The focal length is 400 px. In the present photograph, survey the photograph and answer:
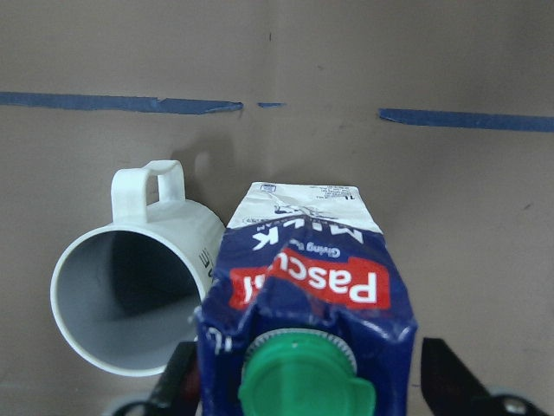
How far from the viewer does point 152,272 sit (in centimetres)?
29.3

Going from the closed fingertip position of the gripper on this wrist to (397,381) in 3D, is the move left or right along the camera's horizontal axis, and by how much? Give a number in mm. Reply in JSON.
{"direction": "right", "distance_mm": 22}

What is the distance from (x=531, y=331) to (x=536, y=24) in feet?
0.706

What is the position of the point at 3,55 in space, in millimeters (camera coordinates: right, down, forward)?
(-189, -105, 274)

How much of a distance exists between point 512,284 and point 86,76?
33.5 cm

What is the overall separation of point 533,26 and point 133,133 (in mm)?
273

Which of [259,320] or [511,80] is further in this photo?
[511,80]

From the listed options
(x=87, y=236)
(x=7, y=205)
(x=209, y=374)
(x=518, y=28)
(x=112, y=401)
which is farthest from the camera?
(x=112, y=401)

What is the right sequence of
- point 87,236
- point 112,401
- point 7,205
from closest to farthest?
point 87,236 < point 7,205 < point 112,401

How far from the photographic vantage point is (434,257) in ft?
0.954

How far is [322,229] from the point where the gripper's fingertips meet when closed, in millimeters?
50

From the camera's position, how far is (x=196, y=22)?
0.867ft

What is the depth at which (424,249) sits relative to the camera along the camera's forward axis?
29.0 centimetres

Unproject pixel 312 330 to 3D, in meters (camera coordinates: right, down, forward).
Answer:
(0.009, 0.033, 0.110)

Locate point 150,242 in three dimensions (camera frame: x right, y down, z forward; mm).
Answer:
(-92, 24, 288)

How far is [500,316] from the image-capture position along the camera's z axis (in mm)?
298

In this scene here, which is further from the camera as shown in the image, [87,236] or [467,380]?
[87,236]

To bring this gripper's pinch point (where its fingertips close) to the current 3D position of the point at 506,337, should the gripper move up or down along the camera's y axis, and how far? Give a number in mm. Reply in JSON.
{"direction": "down", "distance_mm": 40}

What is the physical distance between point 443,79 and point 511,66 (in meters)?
0.044

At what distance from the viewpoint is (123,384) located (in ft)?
1.075

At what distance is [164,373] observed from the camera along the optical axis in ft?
0.410

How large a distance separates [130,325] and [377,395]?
17.2 cm

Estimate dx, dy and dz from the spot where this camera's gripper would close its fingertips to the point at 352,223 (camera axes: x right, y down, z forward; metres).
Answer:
(0.024, -0.050, 0.035)

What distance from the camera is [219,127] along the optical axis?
0.278 m

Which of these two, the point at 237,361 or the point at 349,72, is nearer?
the point at 237,361

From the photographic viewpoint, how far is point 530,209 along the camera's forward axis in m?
0.280

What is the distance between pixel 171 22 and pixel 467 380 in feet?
0.851
